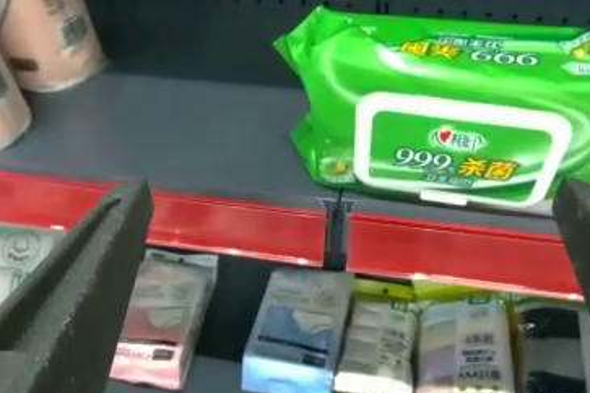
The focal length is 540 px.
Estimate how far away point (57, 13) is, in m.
0.434
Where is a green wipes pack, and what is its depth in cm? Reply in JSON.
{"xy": [467, 109], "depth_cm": 28.5}
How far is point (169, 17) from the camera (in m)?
0.566
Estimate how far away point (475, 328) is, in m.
0.662
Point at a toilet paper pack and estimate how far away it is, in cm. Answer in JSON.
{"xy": [290, 358], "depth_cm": 67.8}
